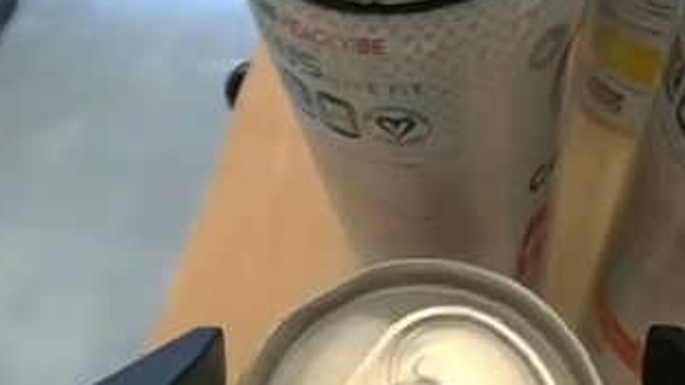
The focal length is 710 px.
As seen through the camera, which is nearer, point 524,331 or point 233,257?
point 524,331

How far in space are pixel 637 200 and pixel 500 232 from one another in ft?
0.092

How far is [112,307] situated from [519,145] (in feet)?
4.252

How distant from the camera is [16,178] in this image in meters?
1.526

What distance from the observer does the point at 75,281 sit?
1361mm

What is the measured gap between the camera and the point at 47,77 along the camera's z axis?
167.1cm

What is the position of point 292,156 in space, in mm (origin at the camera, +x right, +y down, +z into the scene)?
(-19, -14, 278)

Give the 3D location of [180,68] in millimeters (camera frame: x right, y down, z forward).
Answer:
(-359, -273, 1603)

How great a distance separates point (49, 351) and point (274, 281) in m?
1.188

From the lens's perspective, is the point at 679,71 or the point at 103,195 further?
the point at 103,195

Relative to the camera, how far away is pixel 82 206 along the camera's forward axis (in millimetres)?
1451

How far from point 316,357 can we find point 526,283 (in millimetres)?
86

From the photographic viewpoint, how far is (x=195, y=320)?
0.248 meters

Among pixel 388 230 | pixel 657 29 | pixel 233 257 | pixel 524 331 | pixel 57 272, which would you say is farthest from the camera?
pixel 57 272

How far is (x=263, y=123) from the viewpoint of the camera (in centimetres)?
28.8

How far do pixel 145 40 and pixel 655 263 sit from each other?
165.7 centimetres

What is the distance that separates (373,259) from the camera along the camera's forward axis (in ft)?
0.564

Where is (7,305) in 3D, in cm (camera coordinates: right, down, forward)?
(-64.2, 21.7, 136.0)

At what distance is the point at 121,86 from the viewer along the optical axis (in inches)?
63.33

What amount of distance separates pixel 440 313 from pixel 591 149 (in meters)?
0.169

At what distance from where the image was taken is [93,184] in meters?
1.477

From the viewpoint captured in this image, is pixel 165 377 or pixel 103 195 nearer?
pixel 165 377

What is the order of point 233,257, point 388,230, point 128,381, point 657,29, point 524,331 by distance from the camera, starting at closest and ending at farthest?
point 128,381 → point 524,331 → point 388,230 → point 657,29 → point 233,257
